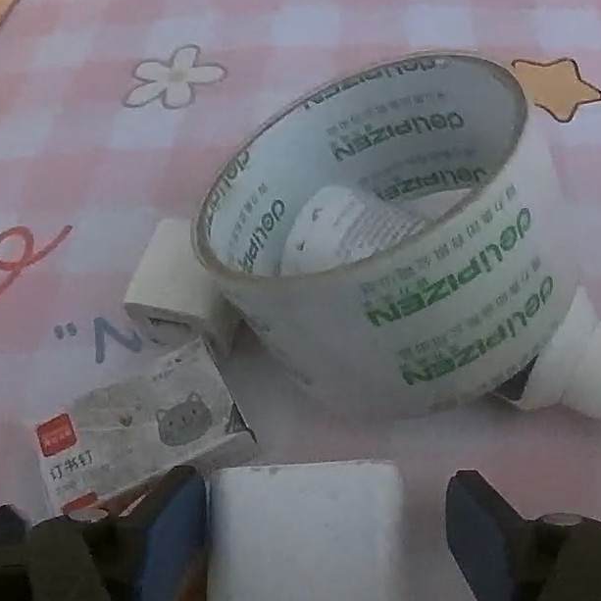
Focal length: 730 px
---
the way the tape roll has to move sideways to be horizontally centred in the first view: left.
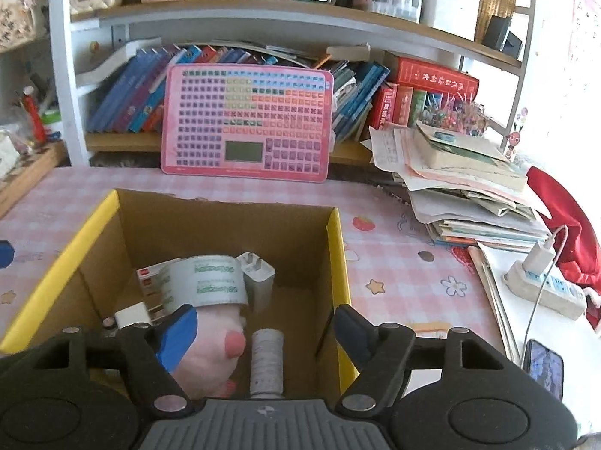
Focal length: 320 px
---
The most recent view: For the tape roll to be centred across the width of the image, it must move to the right.
